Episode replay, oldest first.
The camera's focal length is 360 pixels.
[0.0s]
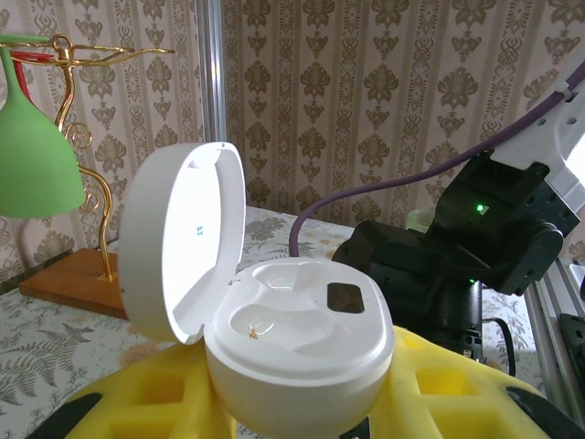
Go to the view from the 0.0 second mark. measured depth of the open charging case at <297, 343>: 8 centimeters
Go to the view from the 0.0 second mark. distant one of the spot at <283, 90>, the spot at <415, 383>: The spot at <283, 90>
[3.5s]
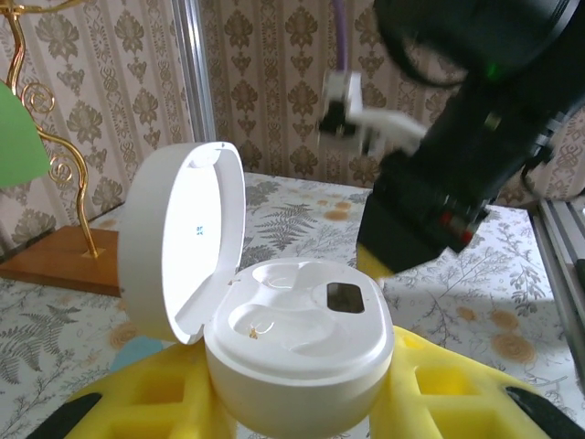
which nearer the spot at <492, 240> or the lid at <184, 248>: The lid at <184, 248>
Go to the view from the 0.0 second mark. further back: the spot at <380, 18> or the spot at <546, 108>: The spot at <380, 18>
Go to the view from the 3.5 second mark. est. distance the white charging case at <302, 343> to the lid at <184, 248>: 4 centimeters
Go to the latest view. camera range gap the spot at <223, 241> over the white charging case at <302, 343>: 4 centimeters
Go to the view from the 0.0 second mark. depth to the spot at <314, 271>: 10 centimeters
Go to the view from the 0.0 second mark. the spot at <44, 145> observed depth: 35 centimeters
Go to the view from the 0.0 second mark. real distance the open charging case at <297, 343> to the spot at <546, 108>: 27 centimeters
